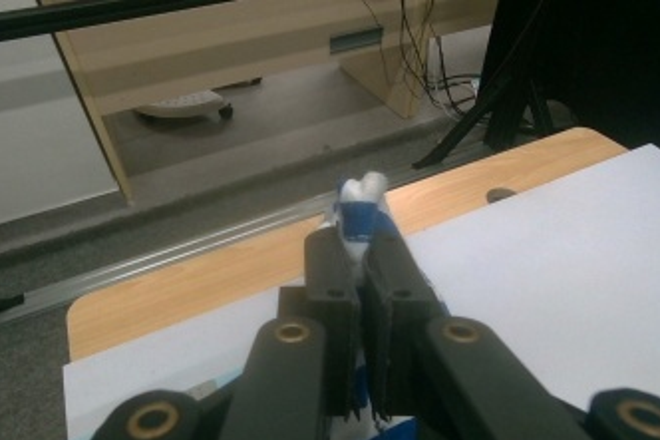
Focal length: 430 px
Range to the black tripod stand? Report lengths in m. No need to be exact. Close to 1.45 m.
